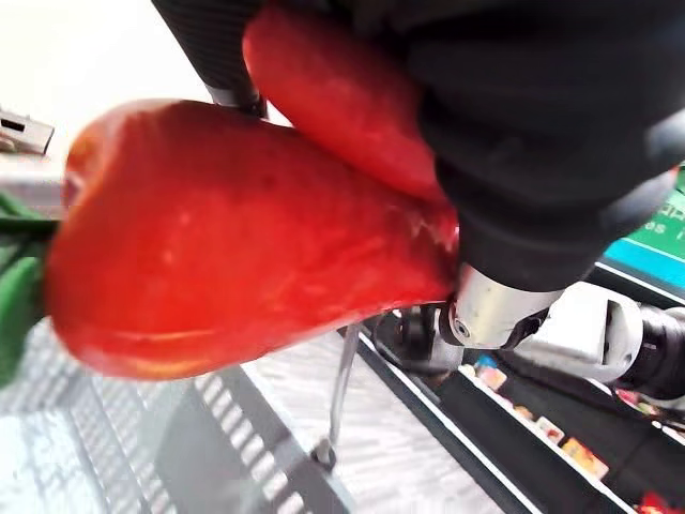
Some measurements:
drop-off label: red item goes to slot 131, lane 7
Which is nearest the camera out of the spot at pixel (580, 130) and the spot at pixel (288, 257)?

the spot at pixel (580, 130)

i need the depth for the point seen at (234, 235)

73 mm

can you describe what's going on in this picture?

a black gripper is holding something shiny and red right up close to the camera, with a bit of green at the left edge. below it there's a grey slotted basket or cart, and to the right there are dark shelves with small colorful items. it looks like a store or a store-like setup.

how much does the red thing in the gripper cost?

can't tell, the photo doesn't show a price for it.

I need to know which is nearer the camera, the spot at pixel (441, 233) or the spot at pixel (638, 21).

the spot at pixel (638, 21)

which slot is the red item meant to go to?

slot 131

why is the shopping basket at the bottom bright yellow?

it isn't yellow, the slotted basket at the bottom is grey.

